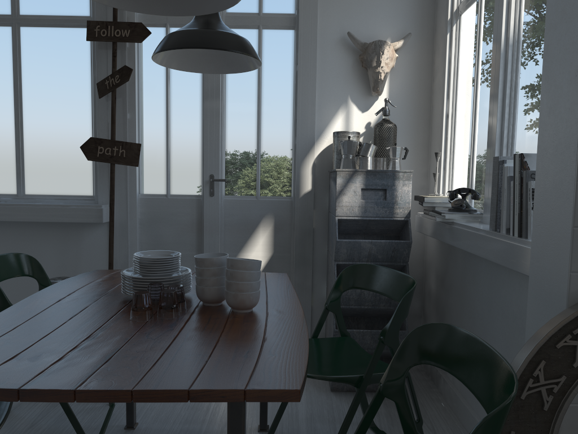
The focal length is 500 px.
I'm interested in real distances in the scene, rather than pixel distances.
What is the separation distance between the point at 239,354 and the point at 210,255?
0.73m

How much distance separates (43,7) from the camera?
12.8 ft

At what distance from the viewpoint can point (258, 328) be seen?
5.80 feet

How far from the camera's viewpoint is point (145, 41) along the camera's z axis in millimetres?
3911

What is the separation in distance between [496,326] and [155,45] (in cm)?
316

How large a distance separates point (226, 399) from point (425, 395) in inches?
100

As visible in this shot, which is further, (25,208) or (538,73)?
(25,208)

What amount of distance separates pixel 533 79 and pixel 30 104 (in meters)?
3.58

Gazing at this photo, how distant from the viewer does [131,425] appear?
9.45 feet

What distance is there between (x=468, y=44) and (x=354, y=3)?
1009 mm

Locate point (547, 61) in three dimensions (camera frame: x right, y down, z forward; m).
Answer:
(0.93, -0.59, 1.80)

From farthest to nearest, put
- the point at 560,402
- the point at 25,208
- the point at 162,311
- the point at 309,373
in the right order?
the point at 162,311
the point at 25,208
the point at 309,373
the point at 560,402

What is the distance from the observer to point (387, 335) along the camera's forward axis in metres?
2.22

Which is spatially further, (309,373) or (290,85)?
(290,85)

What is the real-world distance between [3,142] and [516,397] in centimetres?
402

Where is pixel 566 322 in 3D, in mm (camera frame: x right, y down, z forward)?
(872, 302, 1570)

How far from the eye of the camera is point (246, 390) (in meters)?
1.23

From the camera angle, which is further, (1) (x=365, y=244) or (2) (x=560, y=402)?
(1) (x=365, y=244)

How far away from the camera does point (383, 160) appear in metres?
3.59

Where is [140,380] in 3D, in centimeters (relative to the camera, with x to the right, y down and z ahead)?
(-38, 40, 128)

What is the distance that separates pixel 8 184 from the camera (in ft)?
13.2

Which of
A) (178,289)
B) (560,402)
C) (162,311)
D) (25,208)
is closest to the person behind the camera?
(560,402)

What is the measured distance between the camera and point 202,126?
3947 mm
